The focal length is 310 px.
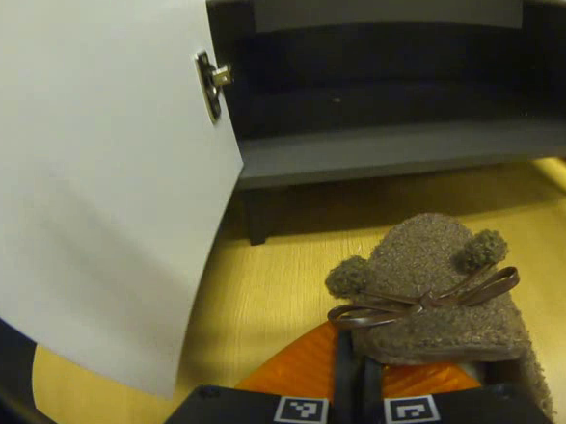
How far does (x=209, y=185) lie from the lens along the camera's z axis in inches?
9.13

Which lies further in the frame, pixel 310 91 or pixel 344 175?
pixel 310 91

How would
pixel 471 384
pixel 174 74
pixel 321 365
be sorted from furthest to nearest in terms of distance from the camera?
pixel 174 74 > pixel 321 365 > pixel 471 384

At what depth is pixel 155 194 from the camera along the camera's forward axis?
0.164m

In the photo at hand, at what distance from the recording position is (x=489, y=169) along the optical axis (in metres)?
0.398

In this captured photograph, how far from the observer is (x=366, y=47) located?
1.350 feet

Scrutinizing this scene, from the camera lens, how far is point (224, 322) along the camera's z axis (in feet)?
1.041

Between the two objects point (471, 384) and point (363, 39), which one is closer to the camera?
point (471, 384)

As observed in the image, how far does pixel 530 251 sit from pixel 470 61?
14.84 inches

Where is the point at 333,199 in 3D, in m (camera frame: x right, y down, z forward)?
(0.070, -0.019, 0.429)

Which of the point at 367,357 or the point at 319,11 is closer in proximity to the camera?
the point at 367,357

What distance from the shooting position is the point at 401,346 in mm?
101

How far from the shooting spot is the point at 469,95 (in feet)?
1.165

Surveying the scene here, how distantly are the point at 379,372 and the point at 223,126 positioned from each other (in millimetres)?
235

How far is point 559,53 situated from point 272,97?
468mm

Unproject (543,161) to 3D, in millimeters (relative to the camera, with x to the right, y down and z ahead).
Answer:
(433, -85, 376)

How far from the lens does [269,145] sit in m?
0.335

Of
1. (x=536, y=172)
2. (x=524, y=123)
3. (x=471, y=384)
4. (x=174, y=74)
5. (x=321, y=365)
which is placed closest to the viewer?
(x=471, y=384)

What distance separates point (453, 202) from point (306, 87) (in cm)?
31.3

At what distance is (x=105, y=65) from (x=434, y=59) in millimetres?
492

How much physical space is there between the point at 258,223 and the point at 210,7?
0.900ft

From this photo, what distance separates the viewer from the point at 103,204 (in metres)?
0.122

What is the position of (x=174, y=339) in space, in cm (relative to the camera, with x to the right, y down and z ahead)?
(-6.7, 8.4, 15.7)
